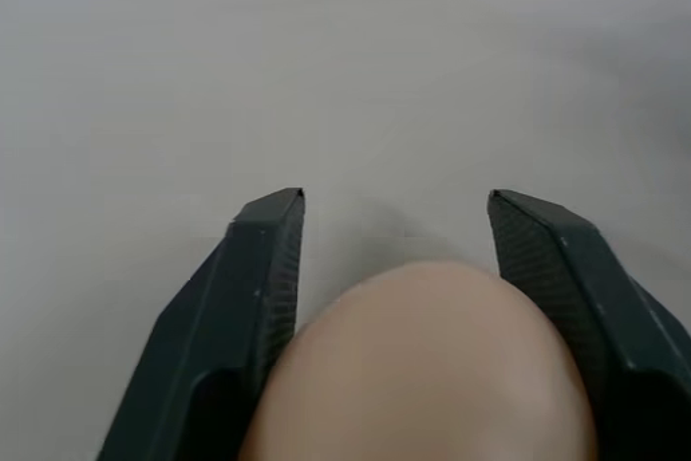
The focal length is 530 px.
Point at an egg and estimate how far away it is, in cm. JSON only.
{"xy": [431, 383], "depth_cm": 6.0}
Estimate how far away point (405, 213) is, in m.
0.124
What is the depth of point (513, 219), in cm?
9.2
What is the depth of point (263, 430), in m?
0.061
